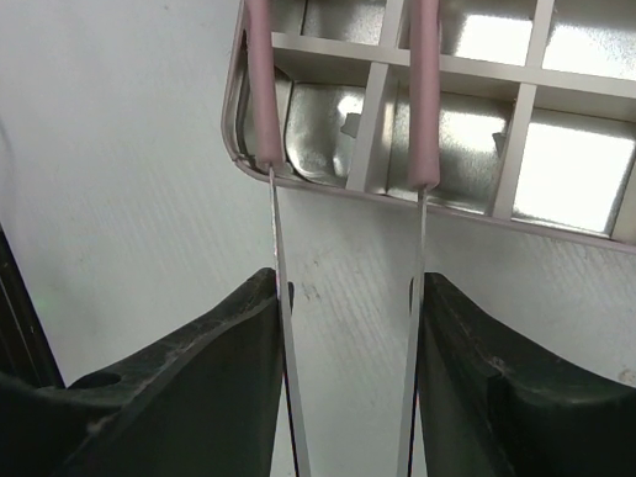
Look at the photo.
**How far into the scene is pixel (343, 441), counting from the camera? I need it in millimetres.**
The camera is 230 mm from pixel (343, 441).

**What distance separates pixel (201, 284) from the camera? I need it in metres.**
About 0.247 m from the camera.

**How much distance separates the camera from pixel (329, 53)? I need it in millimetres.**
163 mm or so.

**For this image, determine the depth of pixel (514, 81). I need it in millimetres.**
That's 150 mm.

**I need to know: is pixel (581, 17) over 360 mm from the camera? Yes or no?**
no

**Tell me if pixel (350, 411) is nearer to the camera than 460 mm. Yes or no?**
yes

